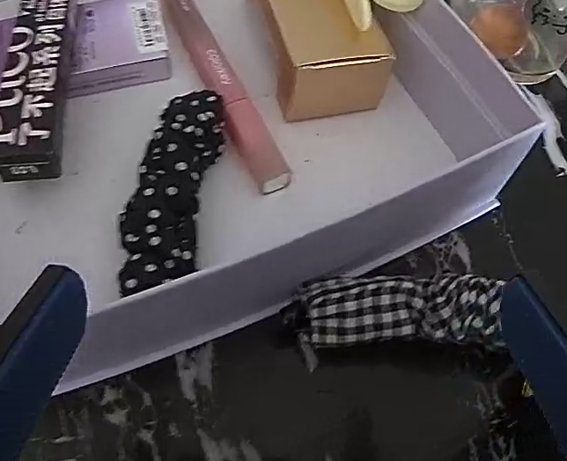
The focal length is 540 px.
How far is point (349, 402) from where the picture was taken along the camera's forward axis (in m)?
0.188

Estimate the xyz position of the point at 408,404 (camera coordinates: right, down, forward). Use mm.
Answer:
(45, 66, 189)

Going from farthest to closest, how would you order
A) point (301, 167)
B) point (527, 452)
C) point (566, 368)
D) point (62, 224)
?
1. point (301, 167)
2. point (62, 224)
3. point (527, 452)
4. point (566, 368)

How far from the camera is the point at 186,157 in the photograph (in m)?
0.198

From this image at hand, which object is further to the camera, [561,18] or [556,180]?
[556,180]

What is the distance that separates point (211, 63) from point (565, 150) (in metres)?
0.182

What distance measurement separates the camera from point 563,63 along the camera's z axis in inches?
10.21

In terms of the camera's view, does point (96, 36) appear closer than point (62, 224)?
No

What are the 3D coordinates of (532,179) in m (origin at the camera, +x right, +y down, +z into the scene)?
(0.119, -0.020, 0.239)

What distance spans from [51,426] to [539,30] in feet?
0.876

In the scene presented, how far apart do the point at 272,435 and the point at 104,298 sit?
7.8 cm

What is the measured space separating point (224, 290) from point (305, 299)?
3.4cm

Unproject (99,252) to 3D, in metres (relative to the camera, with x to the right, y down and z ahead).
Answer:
(-0.071, 0.010, 0.203)

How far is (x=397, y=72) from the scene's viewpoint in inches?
9.92

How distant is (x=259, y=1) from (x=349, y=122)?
74mm

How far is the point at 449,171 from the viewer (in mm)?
166

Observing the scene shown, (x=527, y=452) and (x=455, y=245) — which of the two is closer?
(x=527, y=452)

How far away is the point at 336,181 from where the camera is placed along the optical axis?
22.6 centimetres

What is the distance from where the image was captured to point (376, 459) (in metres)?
0.179

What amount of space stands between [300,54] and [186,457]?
159 millimetres

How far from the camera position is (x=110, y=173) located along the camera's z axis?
0.218 meters

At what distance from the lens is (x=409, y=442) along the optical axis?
0.182 meters

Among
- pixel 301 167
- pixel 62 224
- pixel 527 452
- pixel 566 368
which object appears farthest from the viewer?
pixel 301 167
